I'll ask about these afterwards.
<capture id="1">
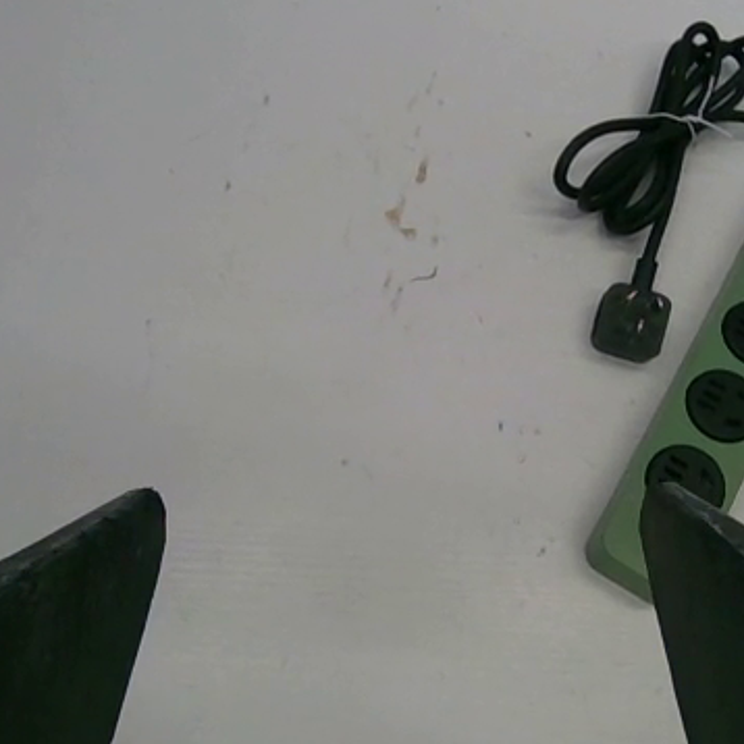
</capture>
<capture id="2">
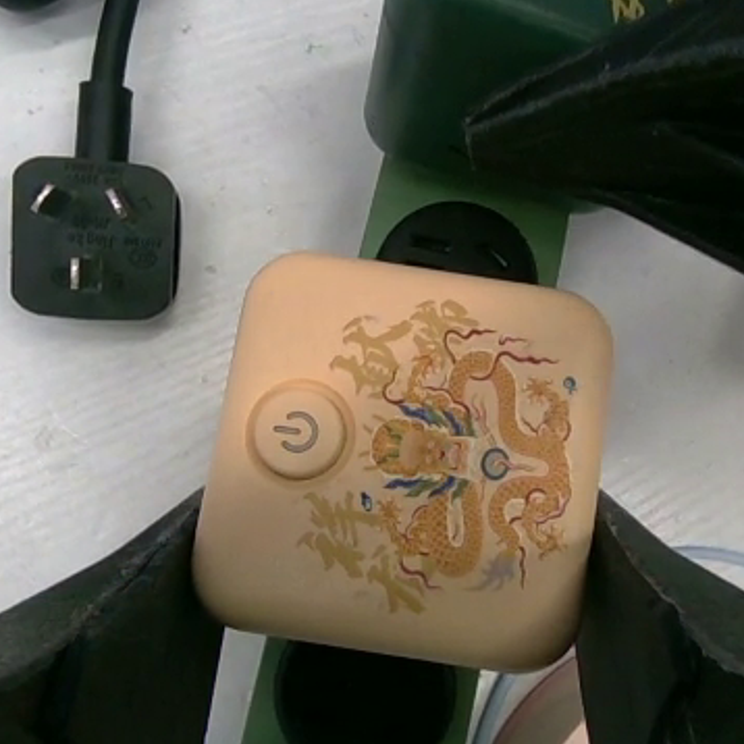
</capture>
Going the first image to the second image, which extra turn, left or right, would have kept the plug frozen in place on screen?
left
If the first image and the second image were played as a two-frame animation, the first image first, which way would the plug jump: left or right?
left
